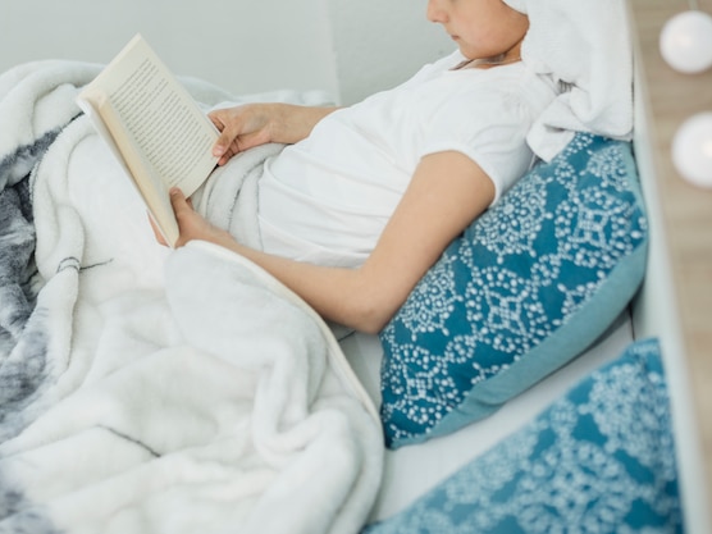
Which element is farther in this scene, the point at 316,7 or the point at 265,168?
the point at 316,7

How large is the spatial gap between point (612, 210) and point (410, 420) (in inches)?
14.2

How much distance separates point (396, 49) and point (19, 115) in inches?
40.5

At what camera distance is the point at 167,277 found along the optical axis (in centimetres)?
138

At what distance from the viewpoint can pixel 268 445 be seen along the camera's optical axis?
116cm

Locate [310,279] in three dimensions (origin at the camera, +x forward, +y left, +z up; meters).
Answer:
(1.34, 0.06, -0.02)

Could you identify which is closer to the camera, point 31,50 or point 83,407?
point 83,407

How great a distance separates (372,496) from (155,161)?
62 cm

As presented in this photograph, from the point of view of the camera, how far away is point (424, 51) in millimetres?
2361

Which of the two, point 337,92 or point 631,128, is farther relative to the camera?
point 337,92

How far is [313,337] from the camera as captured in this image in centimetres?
125

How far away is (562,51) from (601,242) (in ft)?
1.01

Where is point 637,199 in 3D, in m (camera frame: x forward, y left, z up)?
(1.07, -0.31, 0.07)

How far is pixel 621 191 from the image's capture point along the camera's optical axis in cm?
108

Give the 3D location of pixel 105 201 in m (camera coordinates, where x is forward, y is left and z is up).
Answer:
(1.55, 0.40, 0.10)

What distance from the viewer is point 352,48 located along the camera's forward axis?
7.84ft

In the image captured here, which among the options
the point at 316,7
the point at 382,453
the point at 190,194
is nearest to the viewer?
the point at 382,453

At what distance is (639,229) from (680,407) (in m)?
0.32

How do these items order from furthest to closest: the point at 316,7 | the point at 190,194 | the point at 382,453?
the point at 316,7 → the point at 190,194 → the point at 382,453

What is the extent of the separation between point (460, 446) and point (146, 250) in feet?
2.00

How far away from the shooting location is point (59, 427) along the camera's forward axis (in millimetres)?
1206

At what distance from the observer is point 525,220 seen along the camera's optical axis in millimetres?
1149

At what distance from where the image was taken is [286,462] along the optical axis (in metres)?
1.14
